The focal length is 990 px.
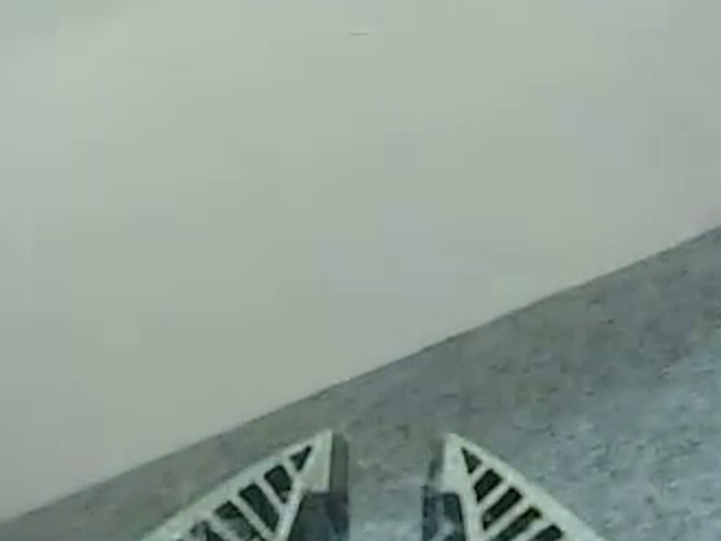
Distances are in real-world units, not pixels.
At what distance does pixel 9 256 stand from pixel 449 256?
0.205 metres

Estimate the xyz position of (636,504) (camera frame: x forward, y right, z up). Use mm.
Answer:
(337, 95, -81)

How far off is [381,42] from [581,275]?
0.157 meters

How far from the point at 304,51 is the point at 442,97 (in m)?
0.068

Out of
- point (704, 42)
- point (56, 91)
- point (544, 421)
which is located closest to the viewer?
point (544, 421)

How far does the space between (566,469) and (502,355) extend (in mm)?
103

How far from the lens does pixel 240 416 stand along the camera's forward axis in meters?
0.500

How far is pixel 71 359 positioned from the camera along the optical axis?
0.478 m

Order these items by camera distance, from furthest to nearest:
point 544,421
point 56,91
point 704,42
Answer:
point 704,42 → point 56,91 → point 544,421

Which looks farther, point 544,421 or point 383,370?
point 383,370

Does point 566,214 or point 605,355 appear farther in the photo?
point 566,214

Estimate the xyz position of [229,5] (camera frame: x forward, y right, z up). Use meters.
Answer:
(0.434, -0.057, 0.115)

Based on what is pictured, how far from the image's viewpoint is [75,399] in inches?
19.07

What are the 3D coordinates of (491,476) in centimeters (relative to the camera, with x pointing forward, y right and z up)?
(12.1, 1.6, -2.5)

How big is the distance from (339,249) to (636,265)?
0.500 feet

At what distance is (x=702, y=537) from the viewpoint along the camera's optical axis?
0.312m

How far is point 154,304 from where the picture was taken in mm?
474

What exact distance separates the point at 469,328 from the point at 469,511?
391mm

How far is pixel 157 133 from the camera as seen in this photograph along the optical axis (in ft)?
1.470

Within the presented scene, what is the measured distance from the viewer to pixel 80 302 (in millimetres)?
469

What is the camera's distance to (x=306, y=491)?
118 millimetres

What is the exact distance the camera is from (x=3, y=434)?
485 millimetres
